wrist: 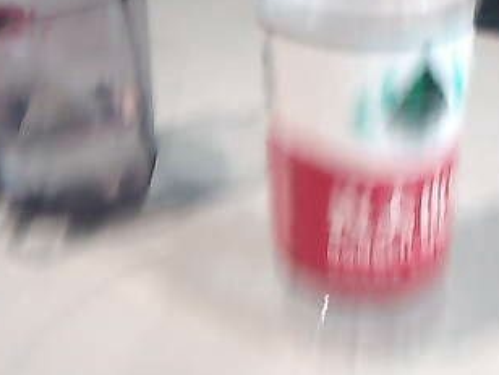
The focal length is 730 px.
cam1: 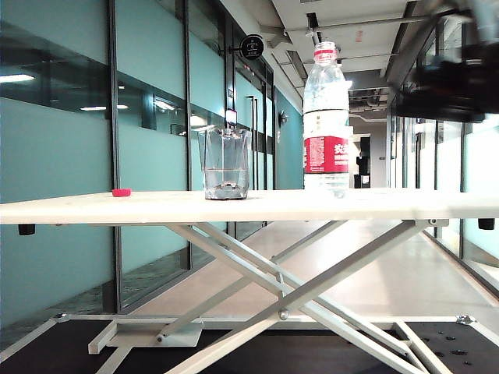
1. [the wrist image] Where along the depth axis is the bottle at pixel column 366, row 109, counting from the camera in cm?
19.0 cm
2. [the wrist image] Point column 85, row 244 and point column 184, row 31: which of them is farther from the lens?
point column 184, row 31
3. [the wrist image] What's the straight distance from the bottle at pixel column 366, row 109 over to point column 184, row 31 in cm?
37.0 cm
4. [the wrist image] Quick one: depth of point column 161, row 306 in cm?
29.5 cm
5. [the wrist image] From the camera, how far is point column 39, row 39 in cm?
27.9 cm
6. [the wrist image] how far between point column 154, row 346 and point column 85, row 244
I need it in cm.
7.3 cm
